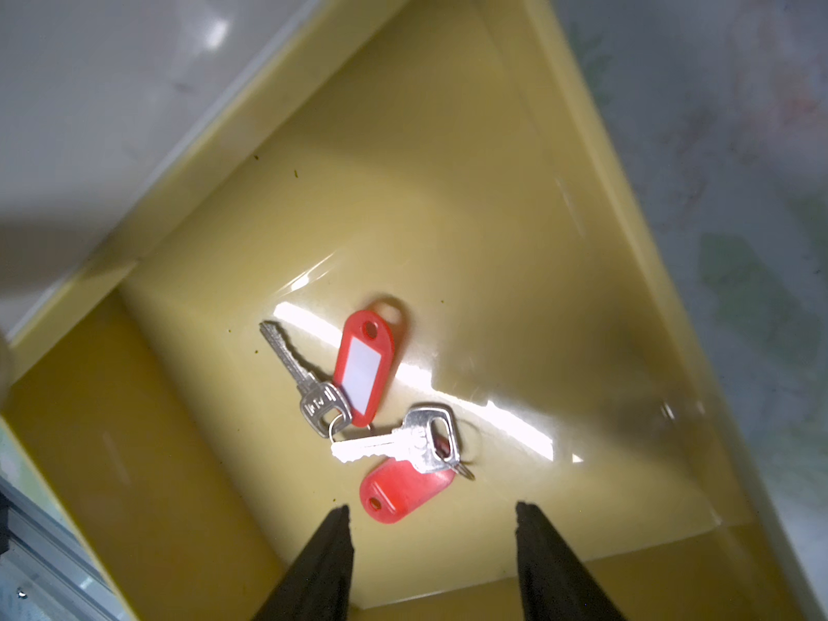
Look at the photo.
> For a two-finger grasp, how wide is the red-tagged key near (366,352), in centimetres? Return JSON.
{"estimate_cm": 2.1}
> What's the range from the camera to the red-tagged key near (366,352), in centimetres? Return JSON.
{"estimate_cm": 13.1}
